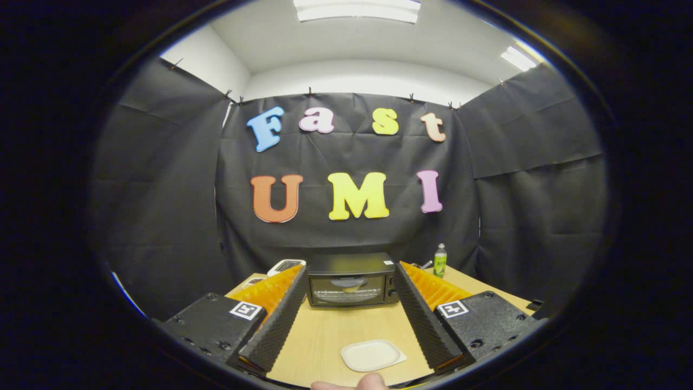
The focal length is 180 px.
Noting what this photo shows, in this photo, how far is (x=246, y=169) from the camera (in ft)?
3.16

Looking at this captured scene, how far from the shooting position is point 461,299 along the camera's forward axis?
0.217 ft

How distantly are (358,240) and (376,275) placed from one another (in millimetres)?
434

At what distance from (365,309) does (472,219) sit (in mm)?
989

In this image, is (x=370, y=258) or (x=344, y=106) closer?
(x=370, y=258)

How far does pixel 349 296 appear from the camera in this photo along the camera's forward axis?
53.3 cm

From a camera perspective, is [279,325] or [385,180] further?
[385,180]

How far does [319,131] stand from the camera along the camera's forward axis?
1.06 m

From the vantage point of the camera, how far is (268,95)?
111.0cm

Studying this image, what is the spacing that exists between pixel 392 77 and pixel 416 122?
2.220 ft

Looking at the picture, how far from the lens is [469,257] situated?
1.00m

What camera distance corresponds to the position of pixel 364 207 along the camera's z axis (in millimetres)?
1005

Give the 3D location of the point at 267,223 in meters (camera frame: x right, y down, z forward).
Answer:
(-0.475, 0.137, 0.924)

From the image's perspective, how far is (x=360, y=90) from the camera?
3.878ft

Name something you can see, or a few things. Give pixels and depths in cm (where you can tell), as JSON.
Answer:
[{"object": "wooden table", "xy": [330, 330], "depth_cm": 40.4}, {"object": "black toaster oven", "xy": [352, 279], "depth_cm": 51.3}, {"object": "green bottle", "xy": [439, 261], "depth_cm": 69.9}, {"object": "white square plate", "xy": [372, 355]}]

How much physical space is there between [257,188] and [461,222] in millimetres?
1328

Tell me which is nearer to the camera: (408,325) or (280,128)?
(408,325)

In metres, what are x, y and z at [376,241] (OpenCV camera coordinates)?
(0.140, 0.252, 0.959)
